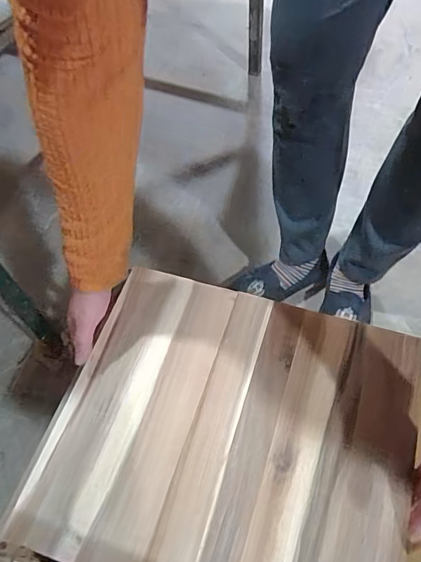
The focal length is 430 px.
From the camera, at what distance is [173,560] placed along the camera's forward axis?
16.60 inches

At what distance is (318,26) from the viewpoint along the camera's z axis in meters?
0.508

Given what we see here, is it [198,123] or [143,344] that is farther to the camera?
[198,123]

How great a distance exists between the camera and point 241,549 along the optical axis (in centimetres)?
42.3

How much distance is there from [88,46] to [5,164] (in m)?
1.114

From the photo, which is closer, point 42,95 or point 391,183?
point 42,95

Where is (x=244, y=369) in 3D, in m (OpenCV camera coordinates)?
(0.042, 0.109, 0.525)

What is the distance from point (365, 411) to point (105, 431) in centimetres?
30.0

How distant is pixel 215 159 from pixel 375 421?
2.604ft

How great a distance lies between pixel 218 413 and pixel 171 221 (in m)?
0.577

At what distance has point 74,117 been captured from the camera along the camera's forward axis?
34.6 cm

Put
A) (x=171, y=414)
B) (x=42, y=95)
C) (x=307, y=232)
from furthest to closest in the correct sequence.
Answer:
1. (x=307, y=232)
2. (x=171, y=414)
3. (x=42, y=95)

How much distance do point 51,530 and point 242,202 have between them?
2.523 feet

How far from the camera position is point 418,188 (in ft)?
1.888

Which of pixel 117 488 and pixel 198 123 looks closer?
pixel 117 488

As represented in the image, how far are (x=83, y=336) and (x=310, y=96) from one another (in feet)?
1.367

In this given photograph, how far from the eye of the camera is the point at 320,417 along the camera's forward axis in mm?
487

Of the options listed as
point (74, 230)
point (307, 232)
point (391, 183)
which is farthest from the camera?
point (307, 232)

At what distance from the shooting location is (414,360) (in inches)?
20.29

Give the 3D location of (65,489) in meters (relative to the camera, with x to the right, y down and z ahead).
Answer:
(-0.155, 0.224, 0.463)

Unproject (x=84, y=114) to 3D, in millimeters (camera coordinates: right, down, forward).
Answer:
(-98, -129, 347)

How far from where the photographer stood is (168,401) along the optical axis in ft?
1.669

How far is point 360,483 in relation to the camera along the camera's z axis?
1.469 feet
